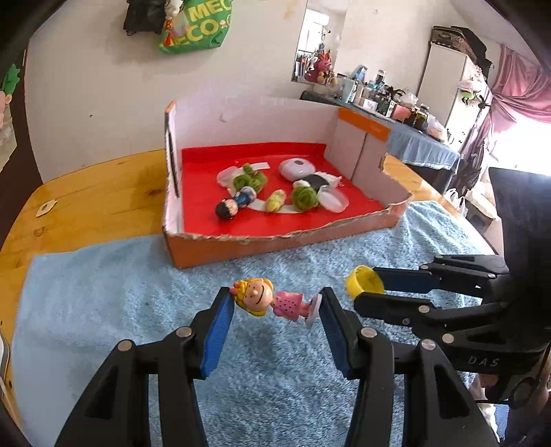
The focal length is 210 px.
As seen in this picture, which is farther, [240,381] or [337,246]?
[337,246]

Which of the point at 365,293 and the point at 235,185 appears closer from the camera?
the point at 365,293

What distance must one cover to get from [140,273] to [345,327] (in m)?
0.17

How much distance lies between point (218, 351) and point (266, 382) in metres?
0.07

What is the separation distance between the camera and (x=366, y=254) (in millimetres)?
216

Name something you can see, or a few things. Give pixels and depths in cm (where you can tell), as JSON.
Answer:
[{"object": "plain white wall", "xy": [86, 86]}, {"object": "white cupboard", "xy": [444, 79]}, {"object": "blue cloth", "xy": [419, 144], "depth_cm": 88.3}, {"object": "wooden desk", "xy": [90, 203]}, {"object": "green bag", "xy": [194, 25]}, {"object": "light blue fluffy towel", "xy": [114, 309], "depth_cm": 13.1}]

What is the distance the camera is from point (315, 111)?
0.31m

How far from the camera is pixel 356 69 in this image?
3.394 feet

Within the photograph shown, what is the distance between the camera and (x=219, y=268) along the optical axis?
7.08 inches

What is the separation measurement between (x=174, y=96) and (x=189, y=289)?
3.900 ft

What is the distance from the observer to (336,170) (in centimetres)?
34.7

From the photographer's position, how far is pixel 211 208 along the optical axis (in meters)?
0.23

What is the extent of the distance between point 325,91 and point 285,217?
1.23m

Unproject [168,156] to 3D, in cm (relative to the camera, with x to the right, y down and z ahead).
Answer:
(-11.1, -8.5, 18.6)

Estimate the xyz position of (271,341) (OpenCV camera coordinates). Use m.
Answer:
(-0.004, 0.075, 0.142)

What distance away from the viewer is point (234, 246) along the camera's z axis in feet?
0.53

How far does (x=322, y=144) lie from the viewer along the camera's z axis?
358 millimetres
